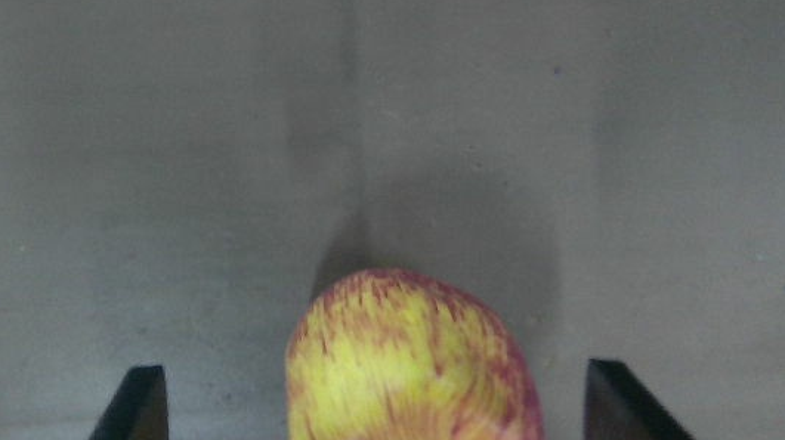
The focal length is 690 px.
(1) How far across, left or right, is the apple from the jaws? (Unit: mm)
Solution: right 8
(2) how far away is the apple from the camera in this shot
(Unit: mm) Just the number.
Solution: 150
